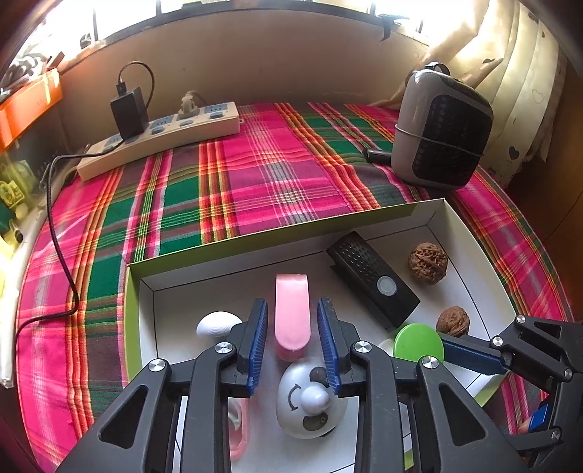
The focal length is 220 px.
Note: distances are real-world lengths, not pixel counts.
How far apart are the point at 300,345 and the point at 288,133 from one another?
0.259 m

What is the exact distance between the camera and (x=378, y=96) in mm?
397

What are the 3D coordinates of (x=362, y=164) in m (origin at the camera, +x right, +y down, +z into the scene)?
(0.081, -0.095, 0.235)

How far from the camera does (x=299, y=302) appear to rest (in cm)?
11.4

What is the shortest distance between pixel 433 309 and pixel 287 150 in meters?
0.220

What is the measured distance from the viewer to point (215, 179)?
7.97 inches

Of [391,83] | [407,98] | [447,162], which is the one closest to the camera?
[407,98]

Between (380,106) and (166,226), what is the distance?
475mm

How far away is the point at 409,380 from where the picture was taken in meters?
0.064

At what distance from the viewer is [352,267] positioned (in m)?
0.128

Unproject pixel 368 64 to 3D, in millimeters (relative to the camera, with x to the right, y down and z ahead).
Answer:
(160, -383, 334)

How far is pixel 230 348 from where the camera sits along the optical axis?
0.079m

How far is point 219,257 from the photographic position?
0.418 ft

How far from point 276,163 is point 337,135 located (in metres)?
0.118

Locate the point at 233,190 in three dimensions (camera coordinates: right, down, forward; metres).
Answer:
(-0.053, -0.051, 0.194)

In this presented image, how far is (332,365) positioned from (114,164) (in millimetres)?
333

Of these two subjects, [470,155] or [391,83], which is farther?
[391,83]

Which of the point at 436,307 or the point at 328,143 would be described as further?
the point at 328,143

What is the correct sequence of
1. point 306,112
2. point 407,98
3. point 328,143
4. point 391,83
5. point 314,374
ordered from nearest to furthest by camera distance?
point 314,374, point 407,98, point 328,143, point 306,112, point 391,83

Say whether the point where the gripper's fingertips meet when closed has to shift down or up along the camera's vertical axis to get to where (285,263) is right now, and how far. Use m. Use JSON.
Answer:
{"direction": "up", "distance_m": 0.024}

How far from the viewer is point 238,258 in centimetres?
13.4

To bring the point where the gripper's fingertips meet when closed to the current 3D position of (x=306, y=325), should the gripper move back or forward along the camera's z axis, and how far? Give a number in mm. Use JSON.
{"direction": "back", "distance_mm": 25}

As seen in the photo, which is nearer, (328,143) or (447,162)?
(447,162)

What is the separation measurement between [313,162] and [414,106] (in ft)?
0.403

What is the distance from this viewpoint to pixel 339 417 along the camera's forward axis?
0.089m

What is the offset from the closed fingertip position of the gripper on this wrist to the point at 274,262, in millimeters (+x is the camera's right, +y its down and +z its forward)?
(-11, -25, 18)

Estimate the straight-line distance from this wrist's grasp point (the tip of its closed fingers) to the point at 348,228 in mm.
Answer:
63
